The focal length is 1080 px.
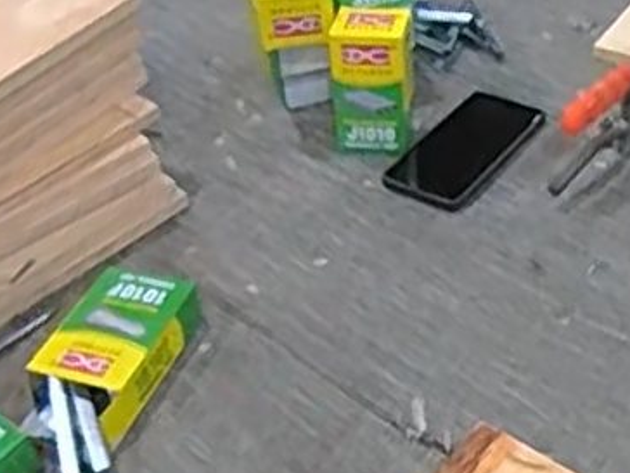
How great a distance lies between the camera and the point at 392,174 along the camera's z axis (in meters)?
0.918

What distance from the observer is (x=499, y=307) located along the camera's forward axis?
78.3 cm

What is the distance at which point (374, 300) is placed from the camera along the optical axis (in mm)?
803

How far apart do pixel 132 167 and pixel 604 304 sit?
15.24 inches

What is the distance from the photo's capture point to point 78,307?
788mm

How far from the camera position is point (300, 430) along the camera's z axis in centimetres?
71.3

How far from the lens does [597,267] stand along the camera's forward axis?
2.651ft

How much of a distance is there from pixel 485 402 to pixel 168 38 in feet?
1.940

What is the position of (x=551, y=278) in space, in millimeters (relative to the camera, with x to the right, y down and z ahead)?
(178, 31, 804)

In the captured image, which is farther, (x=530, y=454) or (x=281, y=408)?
(x=281, y=408)

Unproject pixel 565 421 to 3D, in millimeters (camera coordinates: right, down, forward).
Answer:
(162, 120, 696)

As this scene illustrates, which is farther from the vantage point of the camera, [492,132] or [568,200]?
[492,132]

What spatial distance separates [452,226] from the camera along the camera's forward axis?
2.821 ft

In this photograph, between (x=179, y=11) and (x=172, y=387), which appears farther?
(x=179, y=11)

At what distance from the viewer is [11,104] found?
801 mm

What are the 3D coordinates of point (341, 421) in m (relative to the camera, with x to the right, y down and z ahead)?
(0.018, 0.121, 0.714)

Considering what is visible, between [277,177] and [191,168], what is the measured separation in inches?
3.25

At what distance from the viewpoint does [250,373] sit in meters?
0.760

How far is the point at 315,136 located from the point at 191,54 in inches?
8.12

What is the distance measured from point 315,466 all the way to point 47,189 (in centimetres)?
31.1

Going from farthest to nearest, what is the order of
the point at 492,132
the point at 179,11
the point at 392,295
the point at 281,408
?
1. the point at 179,11
2. the point at 492,132
3. the point at 392,295
4. the point at 281,408

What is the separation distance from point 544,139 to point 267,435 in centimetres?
39.2

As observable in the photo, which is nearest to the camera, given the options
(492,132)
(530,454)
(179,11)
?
(530,454)
